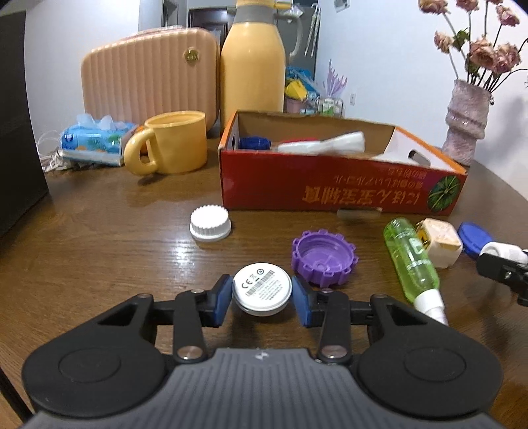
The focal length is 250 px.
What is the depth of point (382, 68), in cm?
122.1
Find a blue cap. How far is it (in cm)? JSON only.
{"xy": [474, 237], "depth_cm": 22.5}
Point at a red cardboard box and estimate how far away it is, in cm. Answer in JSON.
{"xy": [257, 179], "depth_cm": 24.8}
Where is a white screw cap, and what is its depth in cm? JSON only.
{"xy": [210, 221], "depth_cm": 22.9}
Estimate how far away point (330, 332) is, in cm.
7.2
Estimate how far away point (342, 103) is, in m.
1.869
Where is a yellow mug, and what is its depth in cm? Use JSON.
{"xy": [175, 137], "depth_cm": 31.4}
